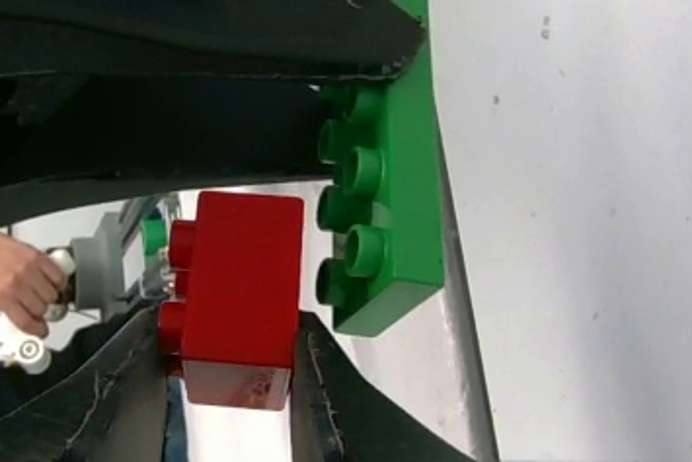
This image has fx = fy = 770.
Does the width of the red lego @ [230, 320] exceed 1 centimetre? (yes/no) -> Yes
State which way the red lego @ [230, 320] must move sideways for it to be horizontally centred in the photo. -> Right
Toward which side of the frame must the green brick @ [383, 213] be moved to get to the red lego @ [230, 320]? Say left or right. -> Left
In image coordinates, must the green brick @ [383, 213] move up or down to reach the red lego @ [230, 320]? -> Down
